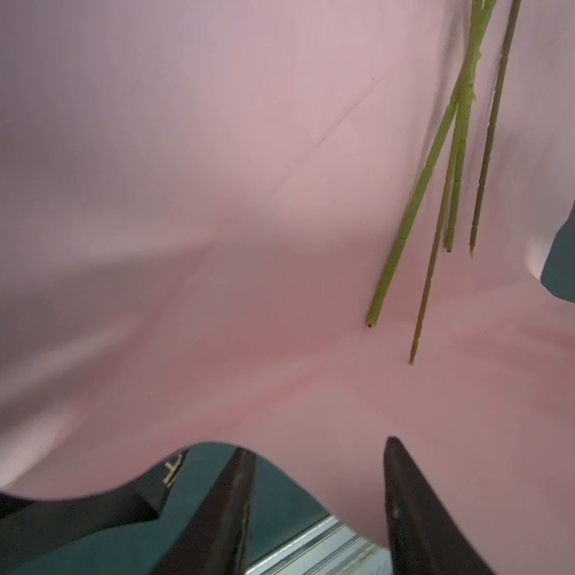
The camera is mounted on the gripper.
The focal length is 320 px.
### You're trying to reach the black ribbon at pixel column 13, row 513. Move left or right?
left

